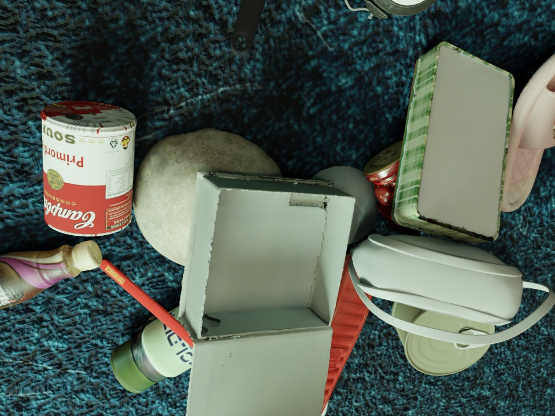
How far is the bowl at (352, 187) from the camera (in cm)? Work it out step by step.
Endpoints: (329, 167), (367, 234)
Real size ≈ 9.6 cm
Apparent size = √((367 − 329)² + (234 − 167)²) = 77 px
Focal length ≈ 530 px
Depth = focal length × real size / apparent size = 530 × 9.6 / 77 = 66.1 cm
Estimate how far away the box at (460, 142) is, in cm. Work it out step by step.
Endpoints: (469, 53), (440, 235)
Real size ≈ 20.3 cm
Apparent size = √((469 − 440)² + (235 − 53)²) = 184 px
Depth = focal length × real size / apparent size = 530 × 20.3 / 184 = 58.5 cm
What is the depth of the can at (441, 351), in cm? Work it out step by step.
Endpoints: (391, 308), (494, 332)
Real size ≈ 14.8 cm
Apparent size = √((494 − 391)² + (332 − 308)²) = 106 px
Depth = focal length × real size / apparent size = 530 × 14.8 / 106 = 74.0 cm
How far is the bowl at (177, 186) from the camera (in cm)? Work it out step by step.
Endpoints: (145, 239), (251, 141)
Real size ≈ 16.4 cm
Apparent size = √((251 − 145)² + (239 − 141)²) = 144 px
Depth = focal length × real size / apparent size = 530 × 16.4 / 144 = 60.4 cm
